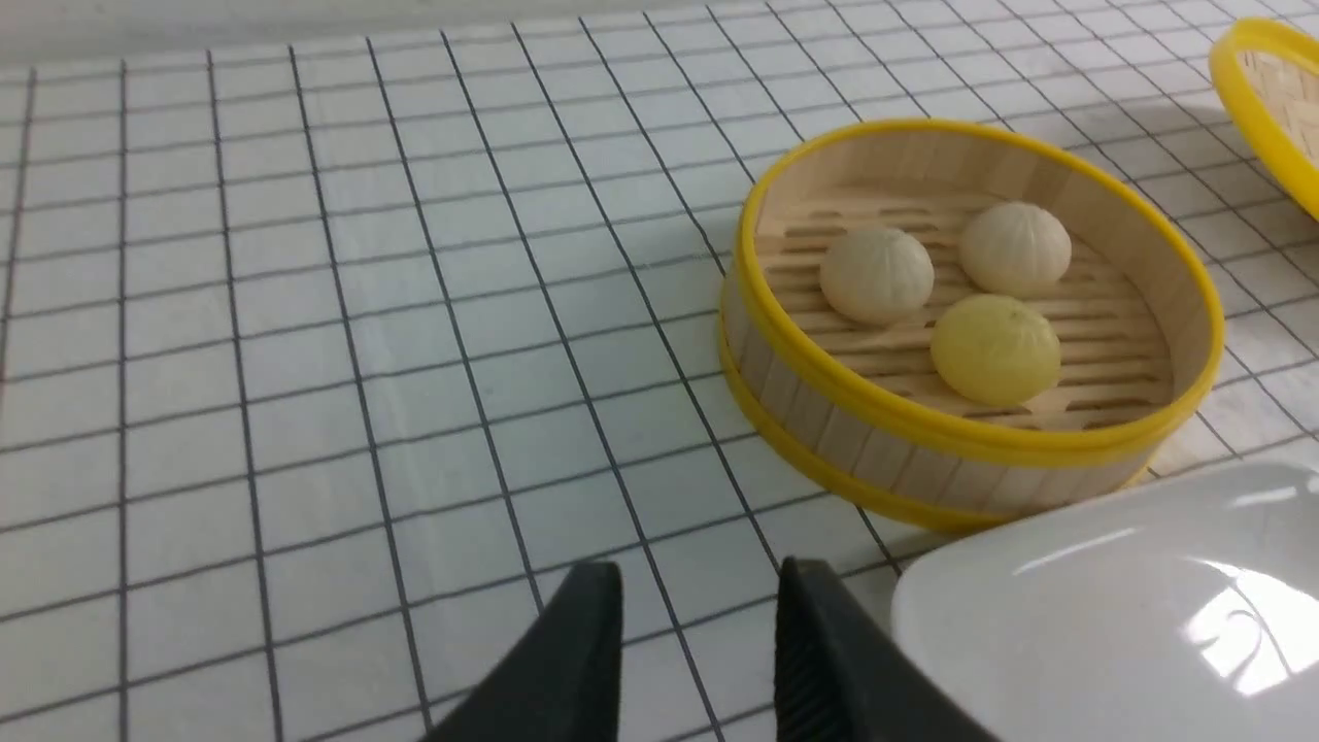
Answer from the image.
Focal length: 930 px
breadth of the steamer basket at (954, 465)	19.7 cm.
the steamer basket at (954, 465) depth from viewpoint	37.2 cm.
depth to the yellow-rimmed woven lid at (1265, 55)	59.7 cm.
